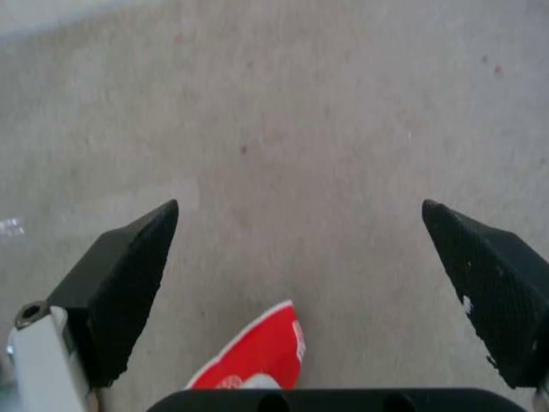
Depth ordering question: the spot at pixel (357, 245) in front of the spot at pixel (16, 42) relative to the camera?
Yep
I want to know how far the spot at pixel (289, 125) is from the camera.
418 millimetres from the camera.
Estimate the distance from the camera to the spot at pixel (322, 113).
About 419 millimetres.
